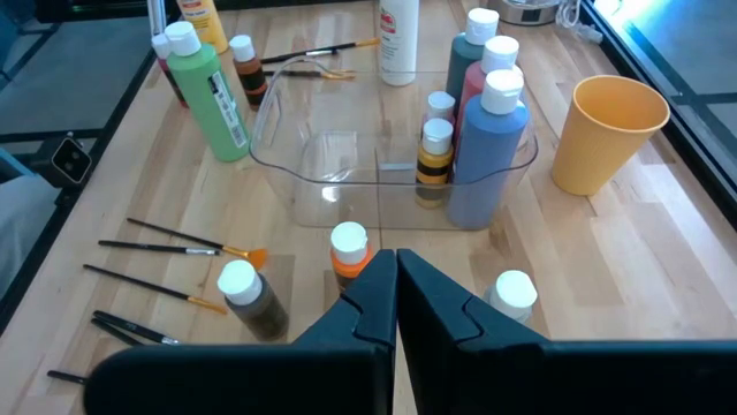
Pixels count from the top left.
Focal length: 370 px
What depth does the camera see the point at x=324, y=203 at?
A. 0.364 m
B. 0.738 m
A
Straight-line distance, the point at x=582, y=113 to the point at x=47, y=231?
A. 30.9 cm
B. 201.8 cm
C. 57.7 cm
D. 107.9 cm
C
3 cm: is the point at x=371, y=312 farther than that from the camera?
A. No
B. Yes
B
